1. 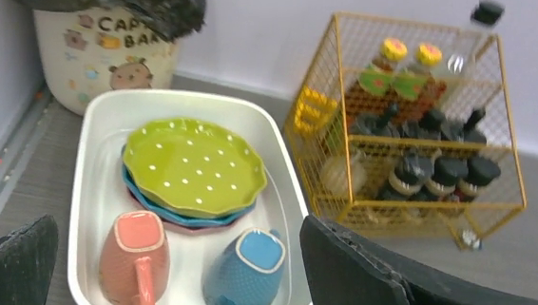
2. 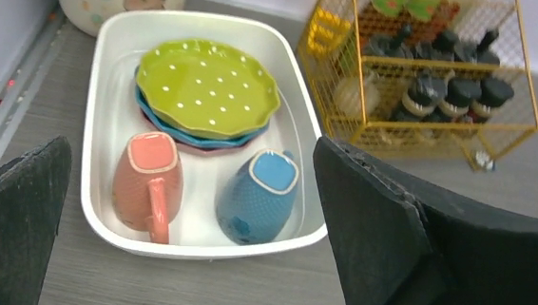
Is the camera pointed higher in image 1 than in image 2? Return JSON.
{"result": "yes"}

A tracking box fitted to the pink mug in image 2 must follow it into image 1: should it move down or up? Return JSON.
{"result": "down"}

